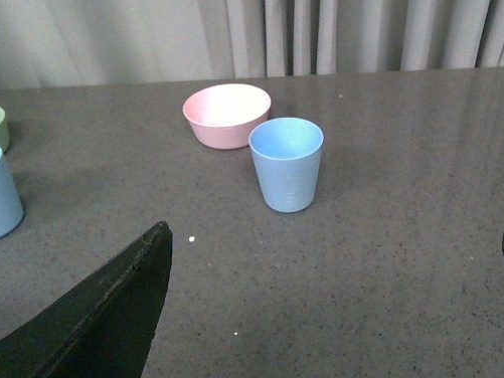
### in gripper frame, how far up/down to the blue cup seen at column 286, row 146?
6.3 in down

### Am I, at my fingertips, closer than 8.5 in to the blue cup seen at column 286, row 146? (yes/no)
no

